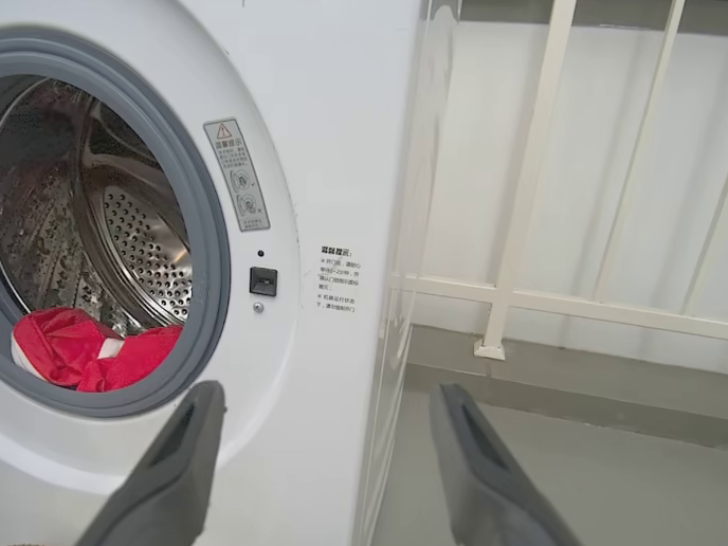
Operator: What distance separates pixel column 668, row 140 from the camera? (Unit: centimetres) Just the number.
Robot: 125.9
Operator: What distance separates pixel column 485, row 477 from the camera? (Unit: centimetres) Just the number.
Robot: 7.7
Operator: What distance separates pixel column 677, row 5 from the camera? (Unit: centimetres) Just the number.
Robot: 110.1
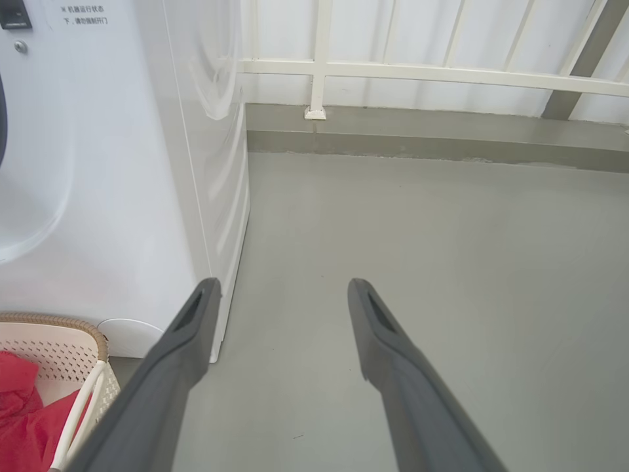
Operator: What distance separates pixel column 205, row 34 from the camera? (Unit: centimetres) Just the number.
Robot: 34.0
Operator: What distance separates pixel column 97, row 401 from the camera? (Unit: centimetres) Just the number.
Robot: 31.0
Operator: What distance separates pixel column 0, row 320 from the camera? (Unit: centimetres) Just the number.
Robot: 35.6
